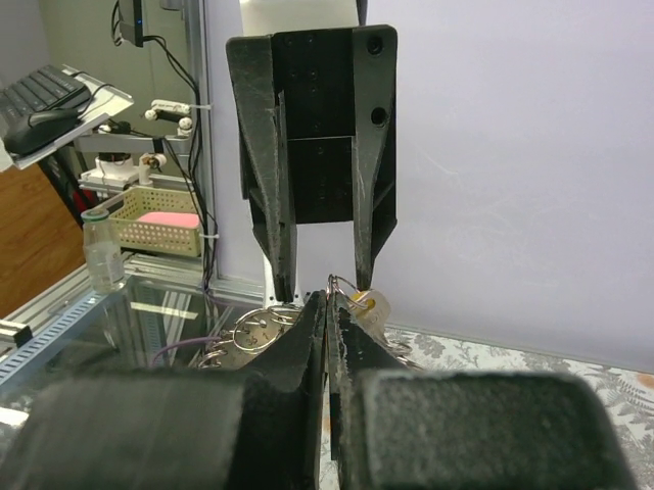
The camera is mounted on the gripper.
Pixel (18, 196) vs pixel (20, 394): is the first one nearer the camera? no
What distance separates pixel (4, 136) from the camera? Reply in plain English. 23.3 inches from the camera.
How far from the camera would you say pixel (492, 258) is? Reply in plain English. Somewhere near 30.3 inches.
